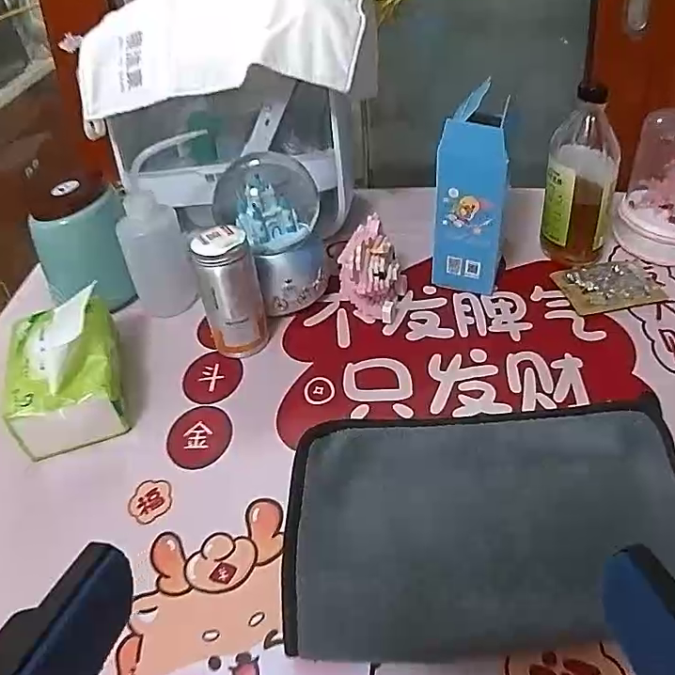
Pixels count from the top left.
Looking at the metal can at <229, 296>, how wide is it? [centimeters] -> about 5.1 centimeters
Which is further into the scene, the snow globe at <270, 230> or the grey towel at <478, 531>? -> the snow globe
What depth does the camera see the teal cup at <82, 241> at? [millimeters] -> about 510 millimeters
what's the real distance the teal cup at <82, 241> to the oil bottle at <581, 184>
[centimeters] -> about 49.5 centimeters
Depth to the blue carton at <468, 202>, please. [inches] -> about 19.5 inches
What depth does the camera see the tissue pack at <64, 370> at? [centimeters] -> about 42.4 centimeters
